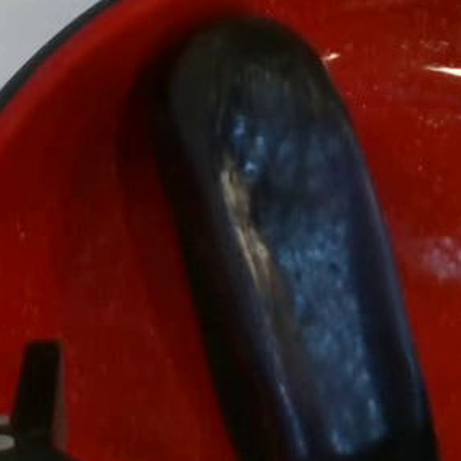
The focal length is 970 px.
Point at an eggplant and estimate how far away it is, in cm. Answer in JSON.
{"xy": [323, 399], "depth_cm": 19.5}
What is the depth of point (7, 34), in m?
0.25
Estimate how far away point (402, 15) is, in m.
0.24
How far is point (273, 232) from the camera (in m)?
0.20
